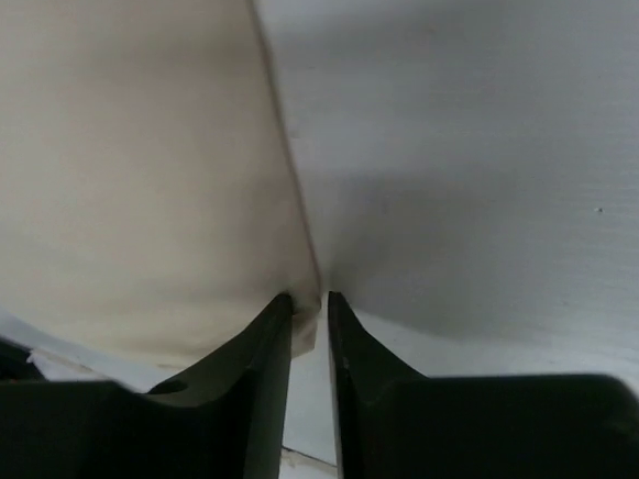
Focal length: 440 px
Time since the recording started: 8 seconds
<question>camera to pixel <371, 125> distance pls
Answer in a sentence.</question>
<answer>The camera sees pixel <371, 125> at a depth of 0.113 metres.</answer>
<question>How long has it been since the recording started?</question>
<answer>It has been 8 seconds since the recording started.</answer>
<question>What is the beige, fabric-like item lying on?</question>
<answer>A pale grey-white surface</answer>
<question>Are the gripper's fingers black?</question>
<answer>Yes, they are black.</answer>
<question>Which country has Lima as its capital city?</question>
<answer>Peru</answer>
<question>What is the depth value of the bare white table located at <498, 144>? Answer in a sentence.</question>
<answer>The bare white table located at <498, 144> appears at a camera distance of 0.100 metres.</answer>
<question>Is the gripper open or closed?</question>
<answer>The gripper is nearly closed, with only a narrow gap between its fingertips.</answer>
